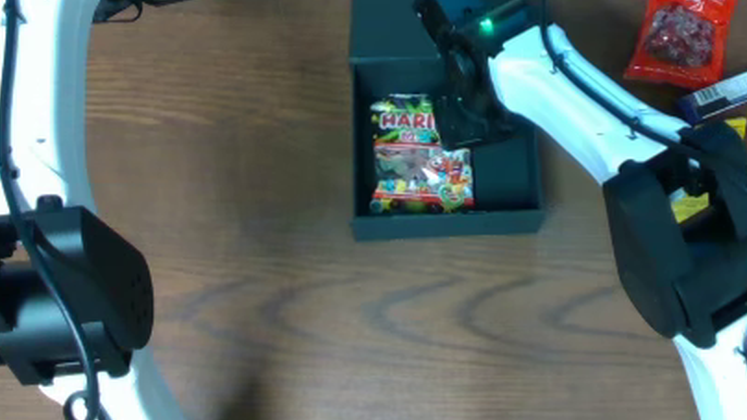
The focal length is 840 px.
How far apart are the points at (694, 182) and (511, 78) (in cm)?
16.2
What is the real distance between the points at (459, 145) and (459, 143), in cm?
0.6
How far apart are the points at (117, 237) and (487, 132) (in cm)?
42.8
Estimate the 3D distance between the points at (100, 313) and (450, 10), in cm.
40.3
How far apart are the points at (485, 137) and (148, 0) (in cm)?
34.0
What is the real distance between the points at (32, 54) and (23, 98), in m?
0.029
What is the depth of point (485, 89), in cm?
70.6
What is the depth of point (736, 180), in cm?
53.7
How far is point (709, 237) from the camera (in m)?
0.557
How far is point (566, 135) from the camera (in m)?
0.618
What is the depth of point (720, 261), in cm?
54.9
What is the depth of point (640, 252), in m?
0.536
